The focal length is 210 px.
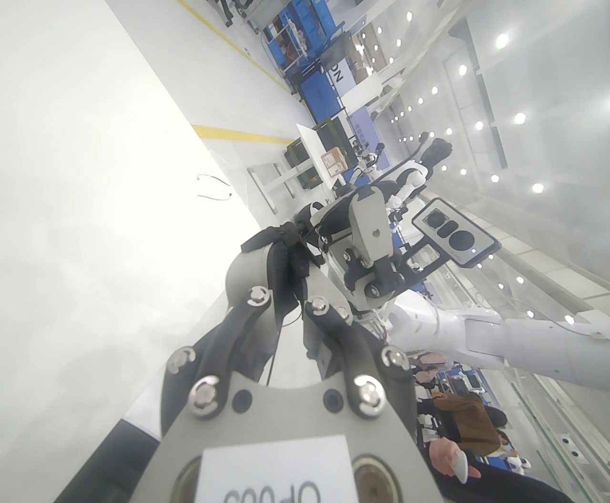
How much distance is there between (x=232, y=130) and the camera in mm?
2087

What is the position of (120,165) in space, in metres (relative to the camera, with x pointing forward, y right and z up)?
(0.284, -0.231, 0.112)

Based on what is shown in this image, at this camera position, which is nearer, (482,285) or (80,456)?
(80,456)

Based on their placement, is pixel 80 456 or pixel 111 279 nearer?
pixel 80 456

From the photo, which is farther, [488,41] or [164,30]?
[488,41]

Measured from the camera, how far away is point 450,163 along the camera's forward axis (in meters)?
5.832

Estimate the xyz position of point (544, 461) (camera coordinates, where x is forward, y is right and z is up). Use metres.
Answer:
(3.603, 4.275, -3.602)

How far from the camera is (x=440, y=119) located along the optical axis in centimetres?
565.0

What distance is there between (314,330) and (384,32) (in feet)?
26.979

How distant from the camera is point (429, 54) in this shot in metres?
5.269

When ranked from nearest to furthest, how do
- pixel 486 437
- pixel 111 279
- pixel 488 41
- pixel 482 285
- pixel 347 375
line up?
pixel 347 375 < pixel 111 279 < pixel 486 437 < pixel 488 41 < pixel 482 285

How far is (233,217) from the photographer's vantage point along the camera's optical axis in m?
0.444

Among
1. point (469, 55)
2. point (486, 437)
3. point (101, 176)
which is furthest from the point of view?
point (469, 55)

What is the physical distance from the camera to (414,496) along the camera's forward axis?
0.143ft

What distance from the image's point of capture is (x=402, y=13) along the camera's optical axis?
524.5 cm

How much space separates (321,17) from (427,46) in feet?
8.688

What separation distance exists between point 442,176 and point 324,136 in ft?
16.931

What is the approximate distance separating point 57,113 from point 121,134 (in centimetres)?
6.5

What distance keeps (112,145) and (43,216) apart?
13.8 centimetres

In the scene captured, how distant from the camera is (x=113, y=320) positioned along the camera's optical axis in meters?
0.215

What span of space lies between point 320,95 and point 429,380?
637.8cm

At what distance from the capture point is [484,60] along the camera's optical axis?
4.123 metres

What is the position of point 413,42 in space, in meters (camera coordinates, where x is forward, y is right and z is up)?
(5.311, 3.013, 5.180)
